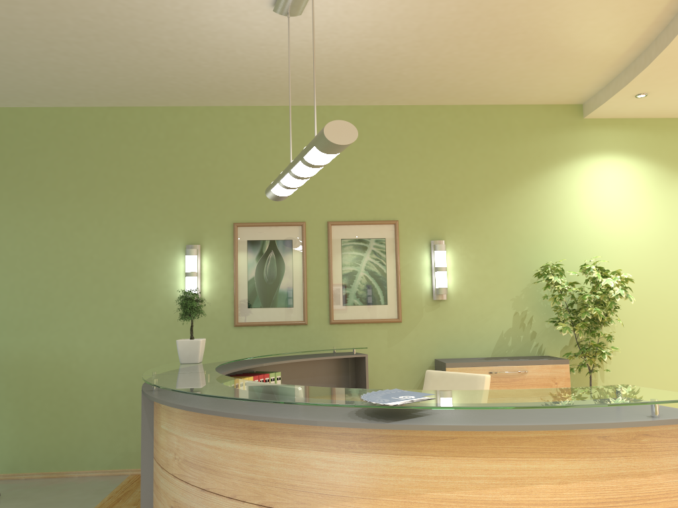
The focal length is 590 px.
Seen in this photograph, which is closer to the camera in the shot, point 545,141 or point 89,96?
point 89,96

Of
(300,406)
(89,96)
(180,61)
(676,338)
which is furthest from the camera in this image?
(676,338)

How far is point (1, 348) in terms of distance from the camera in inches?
215

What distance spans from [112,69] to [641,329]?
17.9ft

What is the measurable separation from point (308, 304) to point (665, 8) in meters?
3.73

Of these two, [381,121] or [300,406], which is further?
[381,121]

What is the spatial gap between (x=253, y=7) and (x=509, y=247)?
3.34m

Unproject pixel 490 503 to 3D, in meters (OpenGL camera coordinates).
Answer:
(0.50, -0.82, -1.93)

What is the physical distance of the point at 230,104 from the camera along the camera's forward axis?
5752 millimetres

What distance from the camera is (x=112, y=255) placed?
5.60 m

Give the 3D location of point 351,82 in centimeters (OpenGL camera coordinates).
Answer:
(12, 154, -528)

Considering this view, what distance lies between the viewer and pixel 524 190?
19.3ft

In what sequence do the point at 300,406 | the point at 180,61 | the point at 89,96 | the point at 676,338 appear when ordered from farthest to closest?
the point at 676,338, the point at 89,96, the point at 180,61, the point at 300,406

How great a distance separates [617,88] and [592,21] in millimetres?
1238

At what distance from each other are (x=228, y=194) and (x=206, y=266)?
725 mm

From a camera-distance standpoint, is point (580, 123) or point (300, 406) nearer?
point (300, 406)

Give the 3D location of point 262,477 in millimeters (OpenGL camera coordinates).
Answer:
(-289, -848, -2222)

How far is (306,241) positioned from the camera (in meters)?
5.71

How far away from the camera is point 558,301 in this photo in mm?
5415

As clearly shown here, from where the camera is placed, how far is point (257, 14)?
4.04 m

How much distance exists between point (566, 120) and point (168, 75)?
389 centimetres

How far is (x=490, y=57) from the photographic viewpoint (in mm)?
4833

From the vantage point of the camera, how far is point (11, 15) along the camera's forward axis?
13.0ft
